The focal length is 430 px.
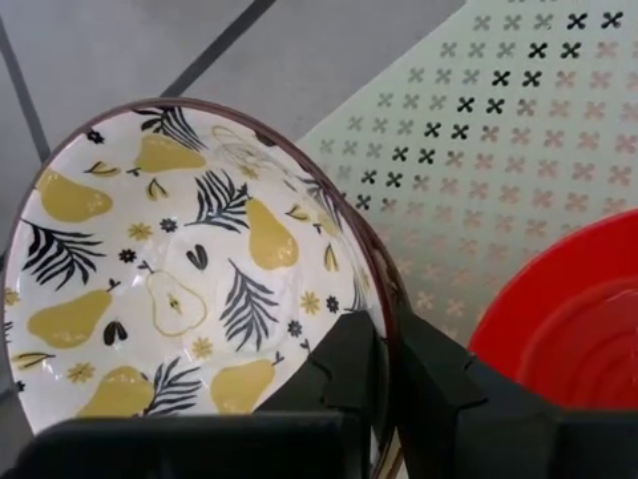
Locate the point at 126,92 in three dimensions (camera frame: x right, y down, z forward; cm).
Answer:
(-74.0, -56.7, 167.9)

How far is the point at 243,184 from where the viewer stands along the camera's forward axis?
0.15m

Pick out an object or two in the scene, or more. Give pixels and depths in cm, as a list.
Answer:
- pear-patterned bowl (170,268): 16.6 cm

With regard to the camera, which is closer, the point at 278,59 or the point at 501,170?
the point at 501,170

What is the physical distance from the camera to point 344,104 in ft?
0.67

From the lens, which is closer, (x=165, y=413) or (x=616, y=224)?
(x=616, y=224)

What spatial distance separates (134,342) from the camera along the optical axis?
0.17 metres

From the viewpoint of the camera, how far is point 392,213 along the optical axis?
185 millimetres

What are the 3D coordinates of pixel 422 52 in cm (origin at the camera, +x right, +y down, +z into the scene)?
(4.6, -8.3, 19.0)

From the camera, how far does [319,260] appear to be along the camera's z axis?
0.14 metres

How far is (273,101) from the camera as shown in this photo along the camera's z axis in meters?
1.32

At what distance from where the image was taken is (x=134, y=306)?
167 mm

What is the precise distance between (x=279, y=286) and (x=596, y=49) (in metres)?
0.15

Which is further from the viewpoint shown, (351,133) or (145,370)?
(351,133)

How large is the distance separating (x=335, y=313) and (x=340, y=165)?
0.08 meters

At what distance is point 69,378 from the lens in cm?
15.5

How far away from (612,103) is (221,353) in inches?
6.73

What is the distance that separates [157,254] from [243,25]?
4.793 feet
